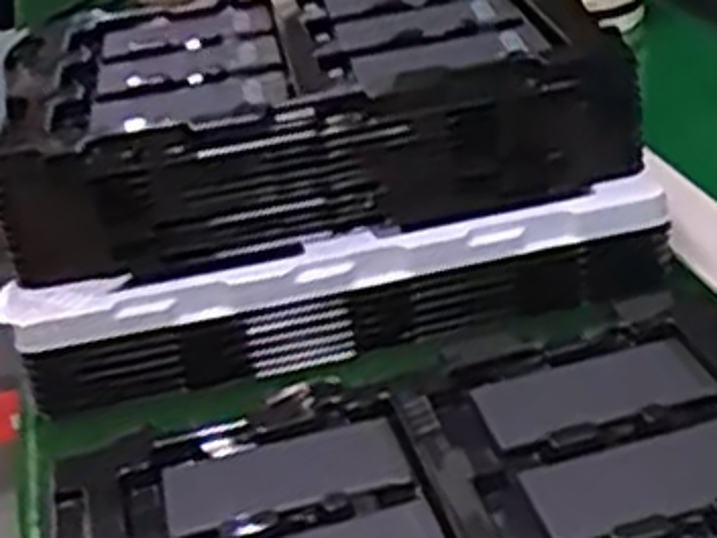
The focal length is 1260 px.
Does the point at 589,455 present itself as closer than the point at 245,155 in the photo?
Yes

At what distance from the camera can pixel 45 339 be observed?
523mm

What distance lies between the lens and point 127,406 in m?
0.54

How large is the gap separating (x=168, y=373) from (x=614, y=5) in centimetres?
48.4

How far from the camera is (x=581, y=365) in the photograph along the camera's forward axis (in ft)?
1.68

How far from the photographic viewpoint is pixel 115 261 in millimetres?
530

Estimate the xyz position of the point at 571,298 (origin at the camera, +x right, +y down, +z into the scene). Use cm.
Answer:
(9.4, 1.3, 55.3)

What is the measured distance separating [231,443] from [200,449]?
12mm

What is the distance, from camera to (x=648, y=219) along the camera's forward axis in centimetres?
54.7

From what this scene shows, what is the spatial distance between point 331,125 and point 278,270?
6.6 cm

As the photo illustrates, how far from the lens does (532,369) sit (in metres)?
0.51

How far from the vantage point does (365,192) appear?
0.55 m

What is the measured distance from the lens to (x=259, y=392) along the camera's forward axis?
526 millimetres

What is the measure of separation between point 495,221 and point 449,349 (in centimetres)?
6.0

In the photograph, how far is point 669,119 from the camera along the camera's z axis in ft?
3.00

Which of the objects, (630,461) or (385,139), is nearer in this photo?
(630,461)

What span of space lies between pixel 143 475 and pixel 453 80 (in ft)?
0.70

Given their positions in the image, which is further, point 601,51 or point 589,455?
point 601,51

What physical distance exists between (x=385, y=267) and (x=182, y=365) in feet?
0.32

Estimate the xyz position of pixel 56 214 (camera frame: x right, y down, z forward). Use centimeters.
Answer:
(-12.6, -2.2, 53.4)

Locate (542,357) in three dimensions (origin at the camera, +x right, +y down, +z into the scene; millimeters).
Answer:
(76, 36, 514)
